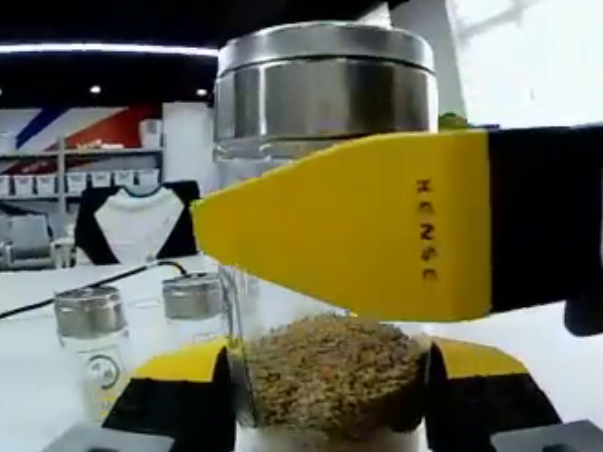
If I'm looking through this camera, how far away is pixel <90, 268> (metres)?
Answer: 0.998 metres.
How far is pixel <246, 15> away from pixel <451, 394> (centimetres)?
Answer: 416.8 centimetres.
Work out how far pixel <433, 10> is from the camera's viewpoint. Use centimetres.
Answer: 256.6 centimetres.
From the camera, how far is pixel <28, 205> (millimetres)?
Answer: 3939 millimetres.
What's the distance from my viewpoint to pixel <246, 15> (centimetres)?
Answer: 355.6 centimetres.
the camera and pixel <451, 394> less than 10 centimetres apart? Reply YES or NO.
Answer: YES.
